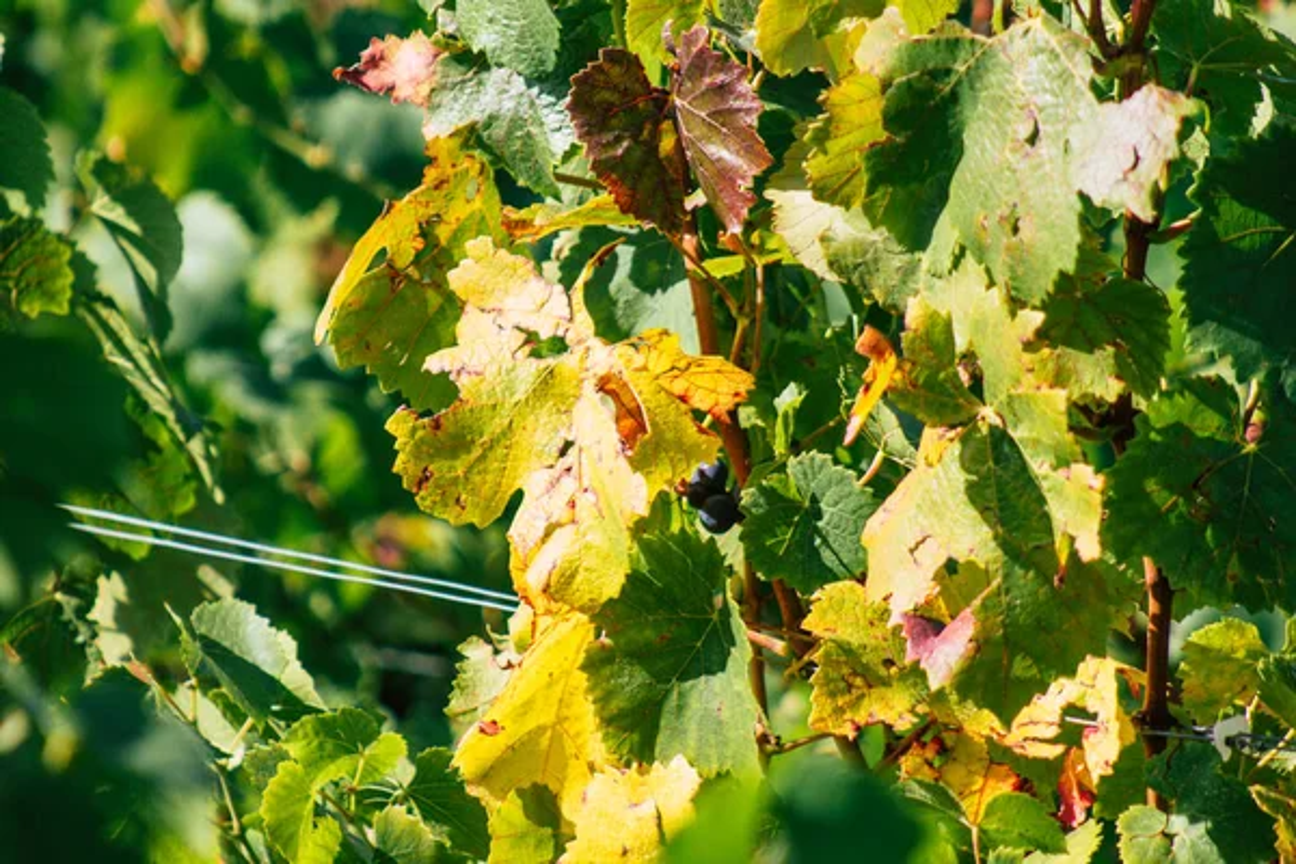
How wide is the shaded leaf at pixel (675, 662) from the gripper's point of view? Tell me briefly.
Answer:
Best guess: 0.08 m.
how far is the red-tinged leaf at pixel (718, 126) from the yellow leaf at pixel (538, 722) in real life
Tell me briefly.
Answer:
I'd say 0.30 m.
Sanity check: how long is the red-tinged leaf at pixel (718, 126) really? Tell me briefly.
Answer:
I make the red-tinged leaf at pixel (718, 126) about 0.09 m.
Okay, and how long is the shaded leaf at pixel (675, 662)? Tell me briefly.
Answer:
I'd guess 0.11 m.
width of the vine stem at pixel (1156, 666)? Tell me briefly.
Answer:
Something like 0.01 m.
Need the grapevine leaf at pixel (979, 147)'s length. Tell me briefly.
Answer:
My estimate is 0.15 m.
